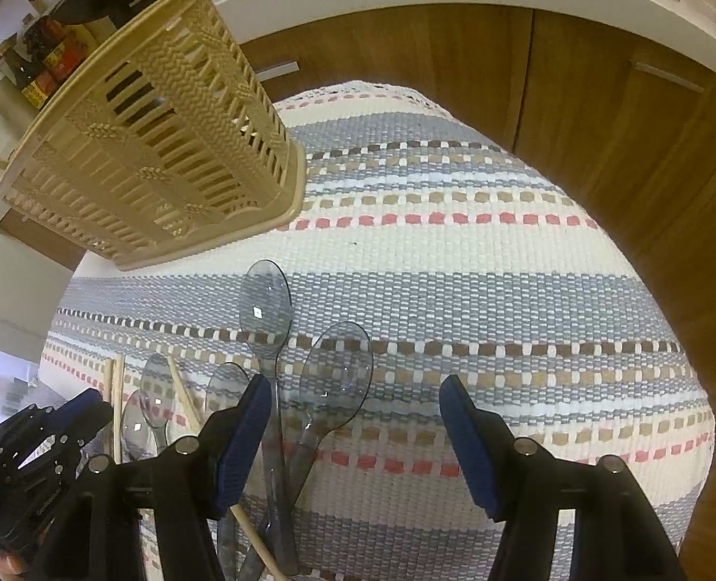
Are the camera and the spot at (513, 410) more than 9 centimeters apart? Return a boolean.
true
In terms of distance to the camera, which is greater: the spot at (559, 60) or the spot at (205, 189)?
spot at (559, 60)
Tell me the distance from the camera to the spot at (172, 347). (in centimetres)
18.7
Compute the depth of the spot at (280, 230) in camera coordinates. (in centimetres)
19.5
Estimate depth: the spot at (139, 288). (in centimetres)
21.5
